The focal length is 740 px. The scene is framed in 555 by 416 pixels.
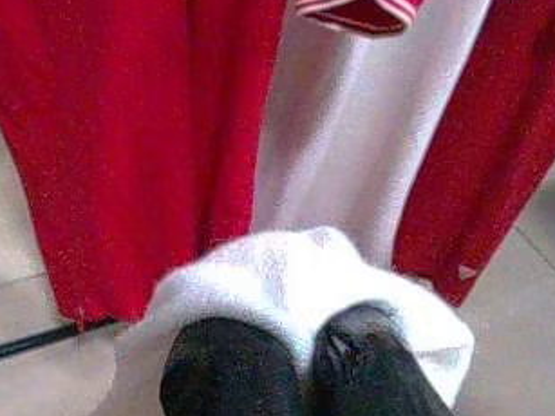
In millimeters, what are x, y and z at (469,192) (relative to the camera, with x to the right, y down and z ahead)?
(202, -15, 791)

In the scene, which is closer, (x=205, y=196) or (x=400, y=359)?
(x=400, y=359)

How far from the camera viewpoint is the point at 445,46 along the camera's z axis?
0.575 m

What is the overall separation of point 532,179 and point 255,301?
71.6 centimetres

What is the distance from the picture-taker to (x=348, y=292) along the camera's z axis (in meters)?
0.090

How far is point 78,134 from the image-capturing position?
0.594 meters

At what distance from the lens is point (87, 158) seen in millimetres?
595

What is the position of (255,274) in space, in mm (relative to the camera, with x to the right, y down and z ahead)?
(-3, 8, 92)

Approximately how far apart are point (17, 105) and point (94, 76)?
0.399 ft

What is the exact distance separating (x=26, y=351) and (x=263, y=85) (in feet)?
1.735

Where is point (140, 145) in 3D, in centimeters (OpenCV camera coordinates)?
(-10.9, -4.9, 58.0)

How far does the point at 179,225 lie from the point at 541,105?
34.2 cm

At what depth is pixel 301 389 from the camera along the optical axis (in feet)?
0.254

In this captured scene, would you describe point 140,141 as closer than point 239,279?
No

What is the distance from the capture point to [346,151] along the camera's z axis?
0.681 metres

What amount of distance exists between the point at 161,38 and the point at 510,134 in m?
0.367

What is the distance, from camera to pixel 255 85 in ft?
1.716

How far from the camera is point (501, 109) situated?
0.702m

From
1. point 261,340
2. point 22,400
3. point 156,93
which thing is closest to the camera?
point 261,340

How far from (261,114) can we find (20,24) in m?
0.200

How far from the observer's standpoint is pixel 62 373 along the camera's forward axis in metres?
0.866

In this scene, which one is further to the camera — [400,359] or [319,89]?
[319,89]

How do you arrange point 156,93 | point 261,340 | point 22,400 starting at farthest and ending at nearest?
point 22,400
point 156,93
point 261,340
